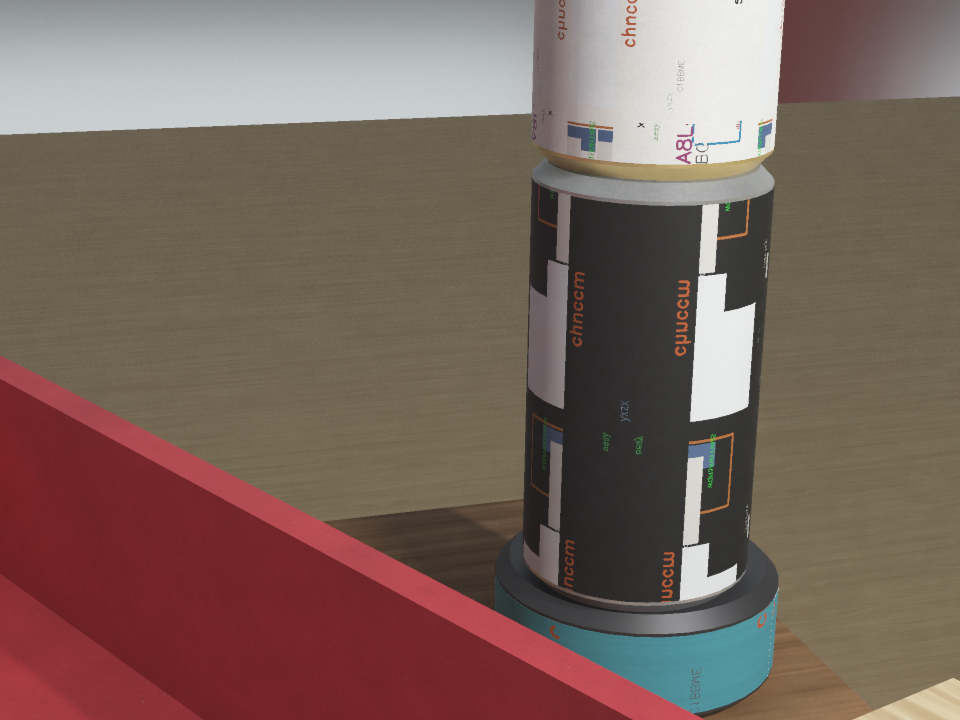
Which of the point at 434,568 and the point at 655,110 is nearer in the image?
the point at 655,110

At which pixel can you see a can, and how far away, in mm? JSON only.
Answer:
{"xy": [643, 384], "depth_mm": 436}

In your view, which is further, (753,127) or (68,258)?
(68,258)

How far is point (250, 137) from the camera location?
465.4 centimetres

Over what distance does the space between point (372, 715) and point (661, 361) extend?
0.388ft

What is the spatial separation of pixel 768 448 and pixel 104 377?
1064 mm

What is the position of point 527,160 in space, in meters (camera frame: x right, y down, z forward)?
(0.127, -0.532, 4.402)

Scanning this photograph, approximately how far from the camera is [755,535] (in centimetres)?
211.5

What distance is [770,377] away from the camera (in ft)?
8.911

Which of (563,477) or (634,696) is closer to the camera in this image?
(634,696)

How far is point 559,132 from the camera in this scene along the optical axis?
0.431 metres

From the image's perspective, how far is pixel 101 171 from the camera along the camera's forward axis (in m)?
4.185

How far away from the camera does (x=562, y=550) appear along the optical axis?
0.461 meters

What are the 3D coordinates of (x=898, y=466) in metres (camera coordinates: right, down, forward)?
(0.596, 0.152, 2.349)

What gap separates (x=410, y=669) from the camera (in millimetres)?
383

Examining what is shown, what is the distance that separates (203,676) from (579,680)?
0.501 feet

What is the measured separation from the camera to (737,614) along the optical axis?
467mm

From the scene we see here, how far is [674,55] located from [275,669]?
0.615 ft
